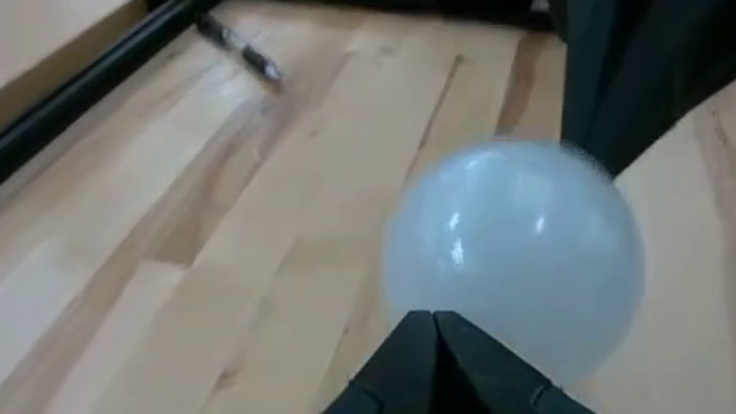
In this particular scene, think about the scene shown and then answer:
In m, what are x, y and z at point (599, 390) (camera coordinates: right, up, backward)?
(0.101, -0.080, -0.242)

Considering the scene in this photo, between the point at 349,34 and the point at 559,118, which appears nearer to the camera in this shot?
the point at 559,118

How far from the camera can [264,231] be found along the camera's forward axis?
321 mm

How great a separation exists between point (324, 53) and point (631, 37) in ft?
1.173

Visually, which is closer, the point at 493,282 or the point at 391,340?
the point at 391,340

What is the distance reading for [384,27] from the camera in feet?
1.679

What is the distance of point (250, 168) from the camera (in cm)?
36.4

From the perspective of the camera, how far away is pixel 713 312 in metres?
0.271

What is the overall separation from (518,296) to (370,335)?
160mm

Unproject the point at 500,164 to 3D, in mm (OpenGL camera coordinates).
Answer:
(29, 9, -125)

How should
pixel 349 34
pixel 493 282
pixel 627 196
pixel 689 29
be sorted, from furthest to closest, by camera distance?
pixel 349 34 > pixel 627 196 > pixel 689 29 > pixel 493 282

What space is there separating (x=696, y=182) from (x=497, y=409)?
338 millimetres

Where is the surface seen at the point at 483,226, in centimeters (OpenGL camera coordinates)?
(2.4, -0.4, -11.7)

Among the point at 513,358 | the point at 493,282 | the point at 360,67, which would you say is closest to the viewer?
the point at 513,358

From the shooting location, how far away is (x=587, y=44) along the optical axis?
14.6 cm

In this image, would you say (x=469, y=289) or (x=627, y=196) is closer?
(x=469, y=289)

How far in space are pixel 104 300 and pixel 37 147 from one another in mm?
152

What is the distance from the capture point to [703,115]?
0.400 metres

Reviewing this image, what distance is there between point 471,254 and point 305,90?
1.104 feet

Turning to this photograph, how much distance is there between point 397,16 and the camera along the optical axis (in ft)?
1.727

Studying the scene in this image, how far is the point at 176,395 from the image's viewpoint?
9.63 inches

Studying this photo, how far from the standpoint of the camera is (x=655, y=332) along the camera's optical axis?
26.3cm

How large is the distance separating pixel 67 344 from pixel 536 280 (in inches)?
9.30
